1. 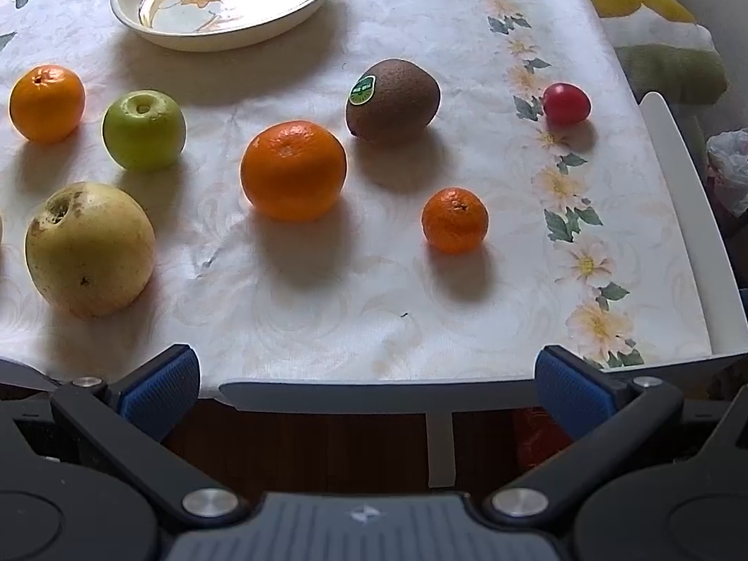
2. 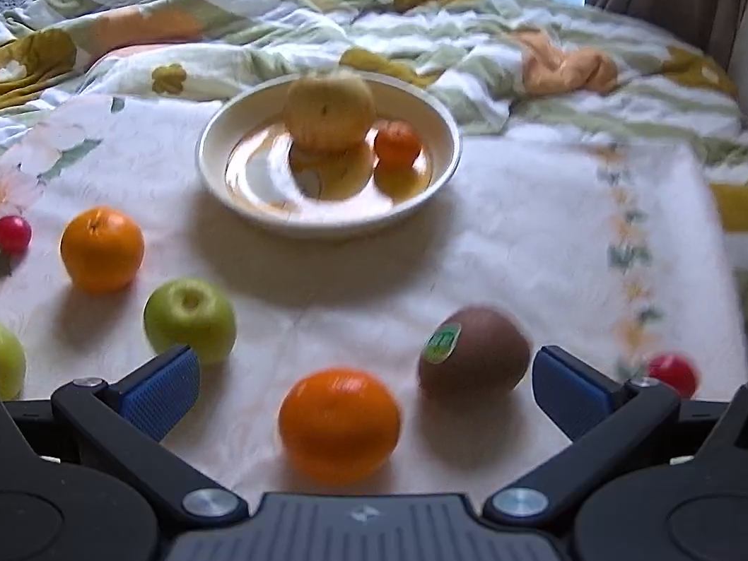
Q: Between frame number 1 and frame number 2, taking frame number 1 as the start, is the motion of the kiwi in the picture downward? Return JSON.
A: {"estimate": "yes"}
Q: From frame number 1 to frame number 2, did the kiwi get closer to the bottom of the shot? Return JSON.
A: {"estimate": "yes"}
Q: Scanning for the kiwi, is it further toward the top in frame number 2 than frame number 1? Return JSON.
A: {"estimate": "no"}
